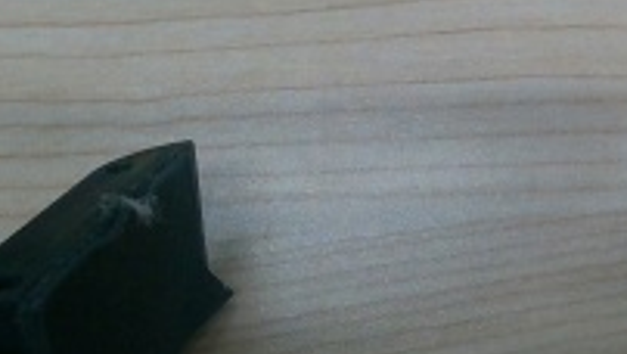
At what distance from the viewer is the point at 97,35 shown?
0.132 m

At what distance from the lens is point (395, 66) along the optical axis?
0.120m

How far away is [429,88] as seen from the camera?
4.61 inches

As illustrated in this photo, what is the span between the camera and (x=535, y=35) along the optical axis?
118 mm

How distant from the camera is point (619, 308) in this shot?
0.096 m

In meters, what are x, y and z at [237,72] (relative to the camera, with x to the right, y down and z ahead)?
(-0.013, -0.019, 0.124)

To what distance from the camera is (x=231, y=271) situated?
0.110 m

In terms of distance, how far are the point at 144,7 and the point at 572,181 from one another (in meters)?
0.085

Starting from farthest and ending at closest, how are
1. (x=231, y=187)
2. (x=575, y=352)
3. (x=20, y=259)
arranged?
(x=231, y=187)
(x=575, y=352)
(x=20, y=259)

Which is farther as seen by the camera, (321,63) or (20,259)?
(321,63)

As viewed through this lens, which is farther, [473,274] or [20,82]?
[20,82]

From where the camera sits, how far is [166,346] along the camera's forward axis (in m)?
0.085

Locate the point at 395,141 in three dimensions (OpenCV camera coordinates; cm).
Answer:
(1.4, -0.6, 11.4)

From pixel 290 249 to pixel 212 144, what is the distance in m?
0.024

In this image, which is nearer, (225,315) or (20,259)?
(20,259)

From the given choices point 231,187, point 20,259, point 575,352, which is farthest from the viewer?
point 231,187

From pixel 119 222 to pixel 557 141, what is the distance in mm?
70

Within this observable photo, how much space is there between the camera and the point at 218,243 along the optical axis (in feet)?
0.368

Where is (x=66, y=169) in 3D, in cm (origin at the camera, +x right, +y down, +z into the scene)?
(-4.1, -0.1, 12.2)

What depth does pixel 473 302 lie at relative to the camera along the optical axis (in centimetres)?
10.1

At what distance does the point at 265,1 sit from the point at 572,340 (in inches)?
3.21

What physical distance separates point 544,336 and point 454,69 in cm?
4.9
